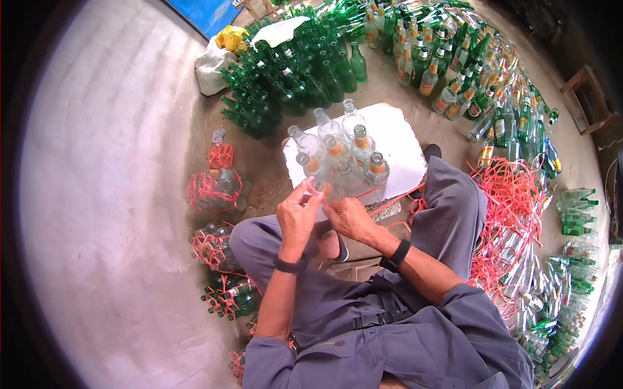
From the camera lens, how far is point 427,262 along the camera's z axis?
32.5 centimetres

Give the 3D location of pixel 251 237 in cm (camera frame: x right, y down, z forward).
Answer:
(-17.2, 10.0, 43.6)

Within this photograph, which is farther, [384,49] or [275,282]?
[384,49]

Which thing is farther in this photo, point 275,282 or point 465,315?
point 275,282

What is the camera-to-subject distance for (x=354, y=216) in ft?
1.25

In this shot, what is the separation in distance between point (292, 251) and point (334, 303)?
0.559 ft

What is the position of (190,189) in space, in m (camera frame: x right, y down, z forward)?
(-0.615, -0.024, 0.763)

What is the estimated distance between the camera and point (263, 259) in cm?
43.6

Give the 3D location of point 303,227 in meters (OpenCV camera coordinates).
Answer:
(-0.040, 0.063, 0.376)

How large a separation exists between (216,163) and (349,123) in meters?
0.88

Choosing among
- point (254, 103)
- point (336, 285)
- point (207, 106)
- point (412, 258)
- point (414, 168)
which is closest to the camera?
point (412, 258)

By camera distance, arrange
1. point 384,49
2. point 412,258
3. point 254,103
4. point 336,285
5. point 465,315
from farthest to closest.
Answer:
point 384,49, point 254,103, point 336,285, point 412,258, point 465,315

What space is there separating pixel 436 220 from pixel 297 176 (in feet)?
1.56

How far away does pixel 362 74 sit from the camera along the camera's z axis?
2.683 feet

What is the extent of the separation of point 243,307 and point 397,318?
27.06 inches

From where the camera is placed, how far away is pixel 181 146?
883 millimetres

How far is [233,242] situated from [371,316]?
0.35 m

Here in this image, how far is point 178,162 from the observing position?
0.84 meters

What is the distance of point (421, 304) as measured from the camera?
1.163ft

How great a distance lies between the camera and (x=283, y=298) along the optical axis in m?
0.35

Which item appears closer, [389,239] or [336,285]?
[389,239]

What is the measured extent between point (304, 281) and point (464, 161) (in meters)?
0.81

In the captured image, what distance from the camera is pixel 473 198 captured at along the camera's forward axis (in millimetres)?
303
